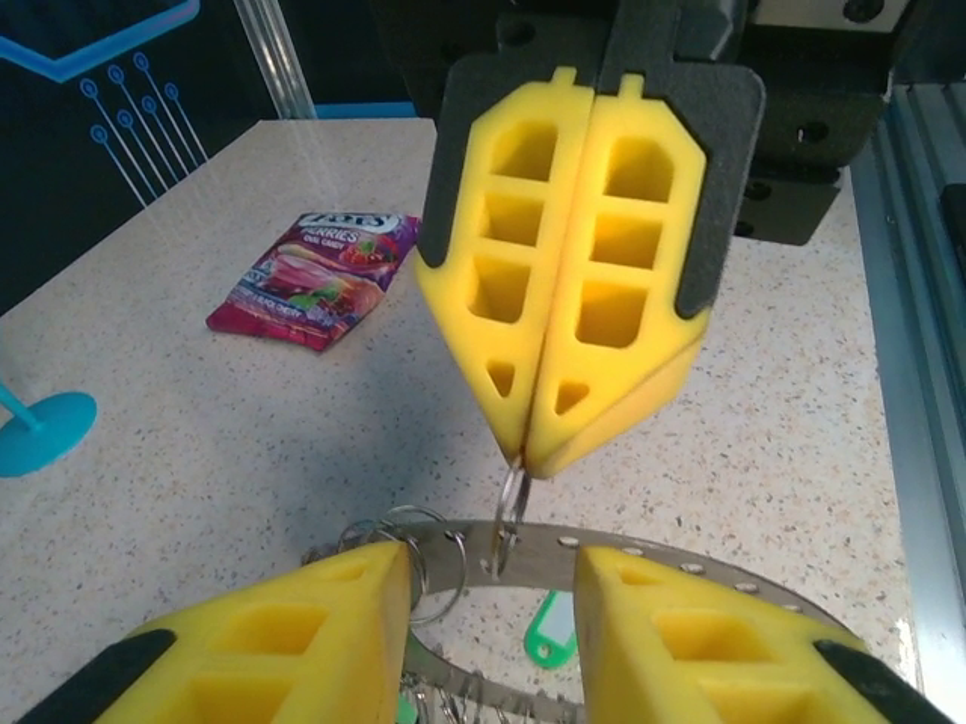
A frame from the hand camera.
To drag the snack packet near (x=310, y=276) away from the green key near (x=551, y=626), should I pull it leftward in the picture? Yes
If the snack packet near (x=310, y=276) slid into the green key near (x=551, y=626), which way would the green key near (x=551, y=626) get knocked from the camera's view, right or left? Right
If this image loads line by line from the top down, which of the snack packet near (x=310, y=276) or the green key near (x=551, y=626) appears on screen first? The snack packet
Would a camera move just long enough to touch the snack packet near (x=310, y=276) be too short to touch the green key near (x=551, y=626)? No
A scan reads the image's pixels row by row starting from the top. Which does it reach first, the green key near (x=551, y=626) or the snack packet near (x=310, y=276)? The snack packet
